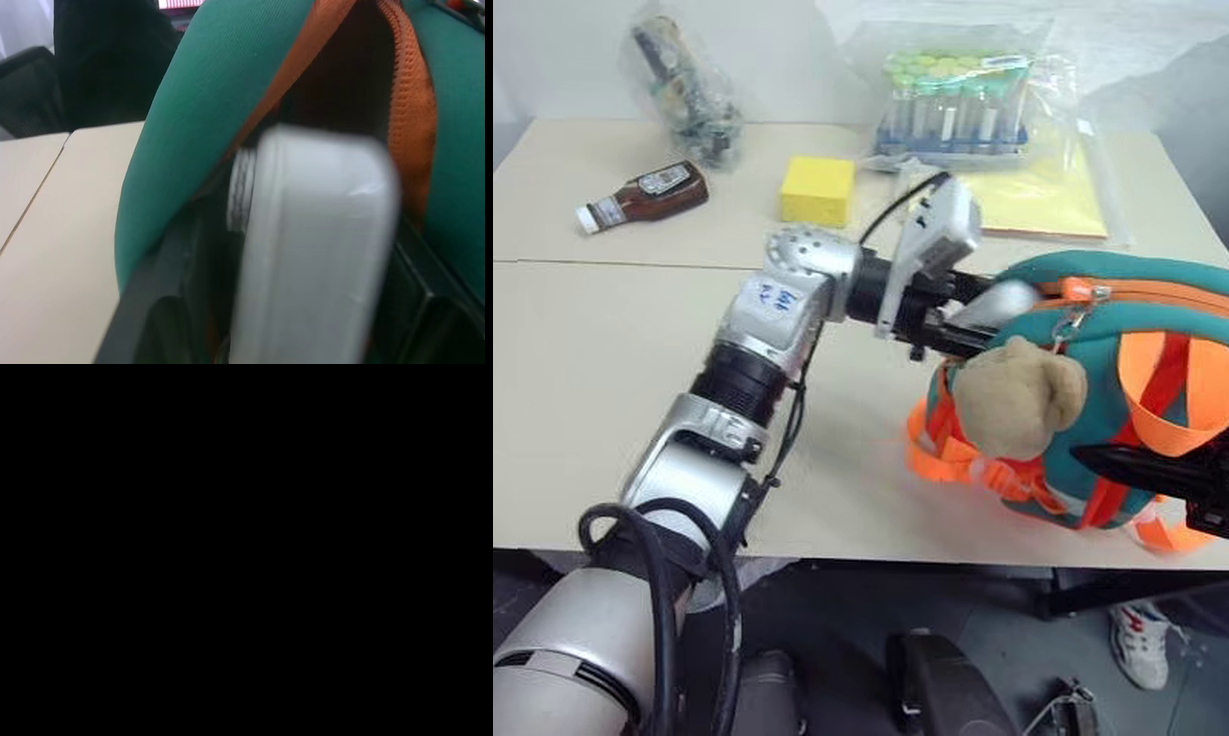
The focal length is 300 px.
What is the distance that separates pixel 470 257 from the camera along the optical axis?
0.06 meters

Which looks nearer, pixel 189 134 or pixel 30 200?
pixel 189 134

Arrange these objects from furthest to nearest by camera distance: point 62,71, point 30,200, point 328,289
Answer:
point 62,71
point 30,200
point 328,289

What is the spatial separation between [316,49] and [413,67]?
22 mm

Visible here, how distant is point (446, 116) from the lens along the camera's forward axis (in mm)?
63

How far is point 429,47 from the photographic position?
0.07 meters

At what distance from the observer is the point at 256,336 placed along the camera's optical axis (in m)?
0.06

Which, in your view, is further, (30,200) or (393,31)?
(30,200)

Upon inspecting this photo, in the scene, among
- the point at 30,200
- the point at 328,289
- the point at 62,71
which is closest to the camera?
the point at 328,289

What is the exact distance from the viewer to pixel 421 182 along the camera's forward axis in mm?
67

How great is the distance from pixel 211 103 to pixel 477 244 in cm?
6.4

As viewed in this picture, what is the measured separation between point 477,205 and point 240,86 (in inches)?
2.20

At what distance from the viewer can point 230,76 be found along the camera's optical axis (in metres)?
0.06

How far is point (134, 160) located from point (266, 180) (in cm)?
3.2

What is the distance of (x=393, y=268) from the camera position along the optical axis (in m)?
0.06

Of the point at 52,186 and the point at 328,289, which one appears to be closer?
the point at 328,289

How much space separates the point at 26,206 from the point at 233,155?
40.9 cm

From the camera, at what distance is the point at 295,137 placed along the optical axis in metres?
0.07

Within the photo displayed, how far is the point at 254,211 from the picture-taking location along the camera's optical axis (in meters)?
0.06

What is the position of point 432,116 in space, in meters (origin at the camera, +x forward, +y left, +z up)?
(0.065, -0.042, 0.015)

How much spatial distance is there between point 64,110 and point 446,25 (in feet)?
3.17

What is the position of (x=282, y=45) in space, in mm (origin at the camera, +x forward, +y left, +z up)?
(65, -9, 30)

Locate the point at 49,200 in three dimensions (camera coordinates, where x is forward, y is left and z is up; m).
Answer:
(0.382, 0.249, -0.022)
